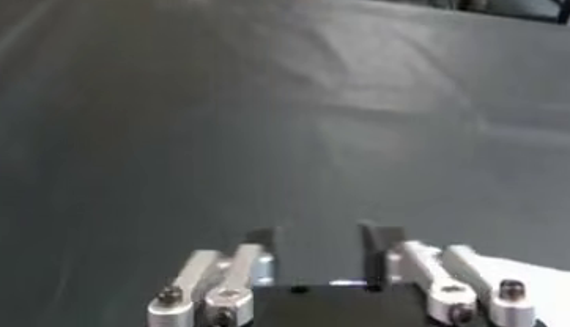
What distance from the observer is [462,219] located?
0.299 meters

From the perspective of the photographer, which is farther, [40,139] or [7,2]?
[7,2]

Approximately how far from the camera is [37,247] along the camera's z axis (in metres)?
0.258

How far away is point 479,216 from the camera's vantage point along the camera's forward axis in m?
0.303

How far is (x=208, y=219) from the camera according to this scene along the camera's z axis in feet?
0.924

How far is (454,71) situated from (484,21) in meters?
0.116

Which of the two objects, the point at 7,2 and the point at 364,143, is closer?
the point at 364,143

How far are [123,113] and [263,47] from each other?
134mm

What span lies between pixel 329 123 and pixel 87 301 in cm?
18.7

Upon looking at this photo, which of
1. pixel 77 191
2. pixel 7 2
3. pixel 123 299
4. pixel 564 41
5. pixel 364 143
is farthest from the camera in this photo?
pixel 564 41

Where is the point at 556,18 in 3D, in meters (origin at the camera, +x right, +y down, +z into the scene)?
(1.332, -0.709, 2.416)

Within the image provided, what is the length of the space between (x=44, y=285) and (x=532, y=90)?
374mm

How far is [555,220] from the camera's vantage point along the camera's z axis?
305 mm

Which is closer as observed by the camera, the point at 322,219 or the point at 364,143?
the point at 322,219

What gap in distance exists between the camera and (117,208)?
0.281 meters

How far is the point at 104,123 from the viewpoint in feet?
1.086

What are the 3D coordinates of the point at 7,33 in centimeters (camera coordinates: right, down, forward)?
(-21.5, -10.1, 39.8)

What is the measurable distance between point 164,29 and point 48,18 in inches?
3.71

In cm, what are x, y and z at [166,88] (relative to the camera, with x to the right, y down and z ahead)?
(-8.3, -5.3, 36.5)

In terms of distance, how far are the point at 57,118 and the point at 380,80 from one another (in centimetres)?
23.2

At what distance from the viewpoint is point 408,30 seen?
1.539 feet

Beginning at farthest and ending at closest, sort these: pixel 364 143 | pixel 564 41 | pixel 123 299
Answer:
pixel 564 41 → pixel 364 143 → pixel 123 299

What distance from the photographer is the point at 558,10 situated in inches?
104.49
